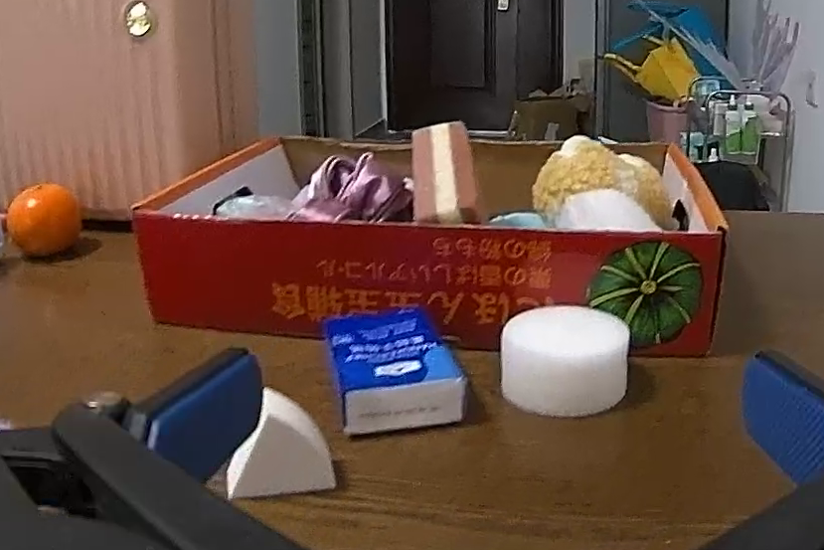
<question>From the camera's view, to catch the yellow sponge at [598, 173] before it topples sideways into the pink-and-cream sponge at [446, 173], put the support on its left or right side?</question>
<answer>left</answer>
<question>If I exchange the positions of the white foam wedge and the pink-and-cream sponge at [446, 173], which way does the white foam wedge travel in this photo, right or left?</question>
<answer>right</answer>
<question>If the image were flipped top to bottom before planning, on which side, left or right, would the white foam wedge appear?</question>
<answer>left</answer>
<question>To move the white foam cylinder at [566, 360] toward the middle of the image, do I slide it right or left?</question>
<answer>left</answer>
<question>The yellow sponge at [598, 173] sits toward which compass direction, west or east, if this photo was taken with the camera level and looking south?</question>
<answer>west</answer>
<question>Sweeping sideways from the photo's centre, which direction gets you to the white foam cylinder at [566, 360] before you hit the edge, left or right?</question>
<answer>right</answer>
